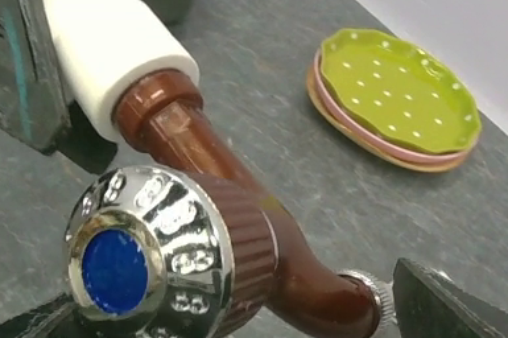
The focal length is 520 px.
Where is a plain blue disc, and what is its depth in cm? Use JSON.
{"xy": [116, 266], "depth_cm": 9.7}
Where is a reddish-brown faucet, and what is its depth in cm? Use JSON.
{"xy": [248, 240], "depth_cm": 10.6}
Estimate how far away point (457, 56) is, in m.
0.713
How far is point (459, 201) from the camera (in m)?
0.541
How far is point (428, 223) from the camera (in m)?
0.501
